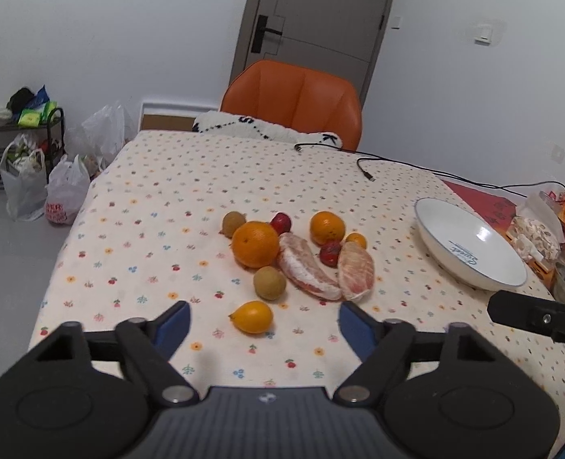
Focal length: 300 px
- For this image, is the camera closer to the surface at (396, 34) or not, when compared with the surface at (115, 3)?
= No
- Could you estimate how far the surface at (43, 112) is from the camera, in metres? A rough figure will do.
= 1.2
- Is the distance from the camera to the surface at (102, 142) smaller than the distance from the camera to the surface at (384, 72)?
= Yes
